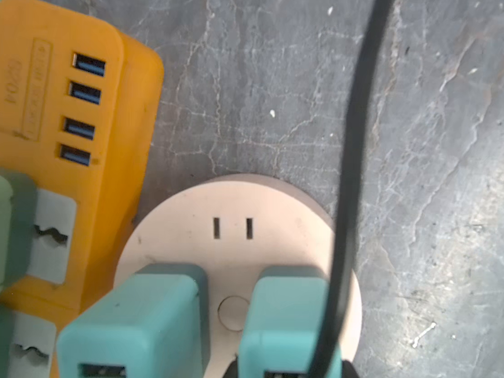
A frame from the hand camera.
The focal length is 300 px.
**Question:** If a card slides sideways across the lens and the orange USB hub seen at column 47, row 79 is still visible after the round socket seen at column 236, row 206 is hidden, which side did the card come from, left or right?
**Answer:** Right

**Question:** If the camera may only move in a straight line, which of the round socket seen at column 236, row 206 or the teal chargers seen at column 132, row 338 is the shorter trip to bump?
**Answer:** The teal chargers

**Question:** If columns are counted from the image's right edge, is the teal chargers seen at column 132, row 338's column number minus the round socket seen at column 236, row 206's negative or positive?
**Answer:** Positive

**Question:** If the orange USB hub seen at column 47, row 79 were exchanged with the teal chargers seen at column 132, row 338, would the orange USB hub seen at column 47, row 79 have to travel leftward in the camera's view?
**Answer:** No

